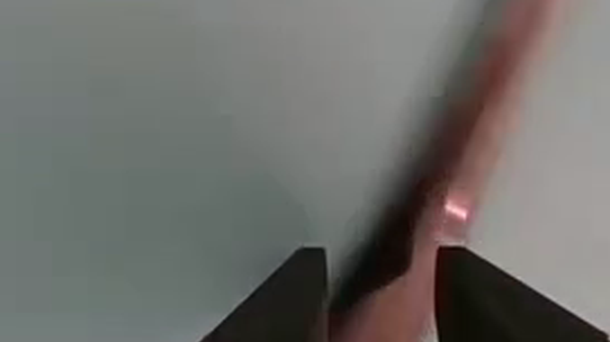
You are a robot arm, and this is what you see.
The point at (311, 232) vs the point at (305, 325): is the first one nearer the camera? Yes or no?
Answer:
No.
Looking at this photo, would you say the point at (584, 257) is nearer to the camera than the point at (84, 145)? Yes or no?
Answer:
No.
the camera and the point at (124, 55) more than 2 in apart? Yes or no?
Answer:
Yes.
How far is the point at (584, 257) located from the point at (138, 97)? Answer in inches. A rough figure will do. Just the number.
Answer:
4
